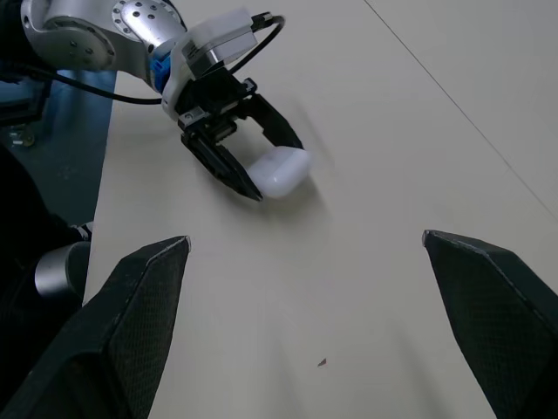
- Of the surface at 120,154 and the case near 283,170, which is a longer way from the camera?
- the surface at 120,154
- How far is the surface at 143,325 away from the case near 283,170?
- around 21.4 centimetres
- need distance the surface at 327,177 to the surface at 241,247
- around 10.6 centimetres
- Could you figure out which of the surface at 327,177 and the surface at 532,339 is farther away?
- the surface at 327,177
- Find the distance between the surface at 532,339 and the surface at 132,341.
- around 7.3 centimetres
